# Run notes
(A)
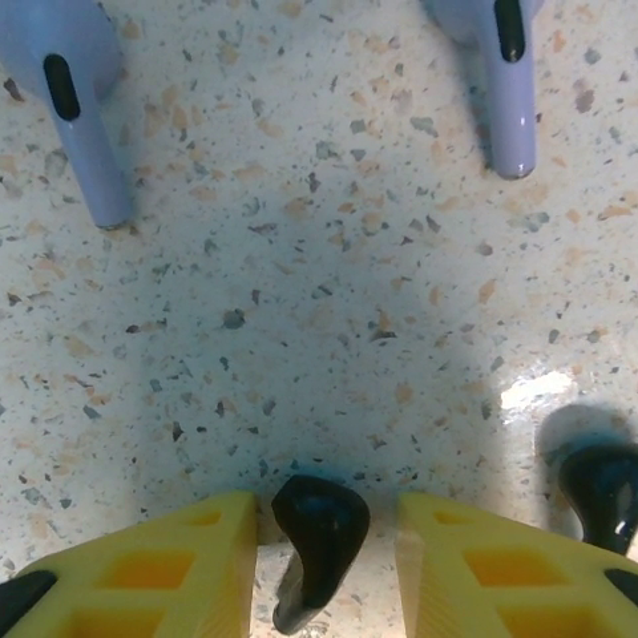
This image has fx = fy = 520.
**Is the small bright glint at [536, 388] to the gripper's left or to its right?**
right

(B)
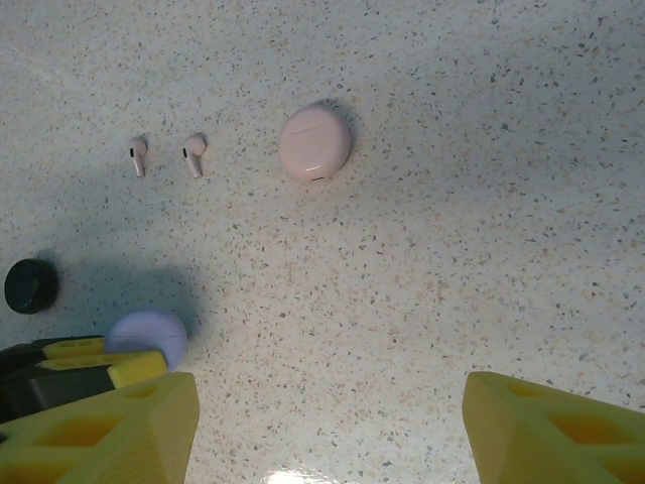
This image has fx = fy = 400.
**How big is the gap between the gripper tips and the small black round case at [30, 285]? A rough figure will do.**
35cm

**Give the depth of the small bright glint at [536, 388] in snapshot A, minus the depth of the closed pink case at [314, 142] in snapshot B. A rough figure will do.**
-17cm

